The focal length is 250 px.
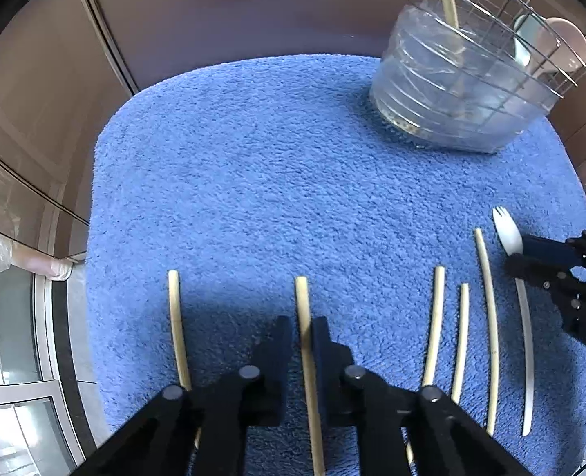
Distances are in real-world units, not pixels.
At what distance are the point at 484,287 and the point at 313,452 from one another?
14.6cm

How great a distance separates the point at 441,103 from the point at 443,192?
61 mm

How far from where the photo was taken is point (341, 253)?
5.26 inches

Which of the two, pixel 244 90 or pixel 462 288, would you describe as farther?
pixel 244 90

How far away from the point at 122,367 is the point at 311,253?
0.438ft

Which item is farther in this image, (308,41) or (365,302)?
(308,41)

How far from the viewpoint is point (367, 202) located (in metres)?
0.14

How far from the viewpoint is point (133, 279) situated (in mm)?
127

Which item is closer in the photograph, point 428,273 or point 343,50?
point 428,273

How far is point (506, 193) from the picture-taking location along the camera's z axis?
151mm

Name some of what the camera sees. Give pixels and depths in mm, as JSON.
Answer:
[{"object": "blue towel", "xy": [265, 166], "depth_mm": 150}]

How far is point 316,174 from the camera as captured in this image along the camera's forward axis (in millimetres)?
148

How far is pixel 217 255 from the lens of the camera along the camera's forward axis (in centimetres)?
13.2

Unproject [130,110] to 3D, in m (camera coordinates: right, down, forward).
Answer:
(-0.145, -0.117, 0.169)

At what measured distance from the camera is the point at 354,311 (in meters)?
0.12

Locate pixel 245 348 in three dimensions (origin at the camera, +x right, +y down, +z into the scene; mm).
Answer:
(-25, 56, 117)

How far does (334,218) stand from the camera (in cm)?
13.9

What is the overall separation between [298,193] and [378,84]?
0.328ft
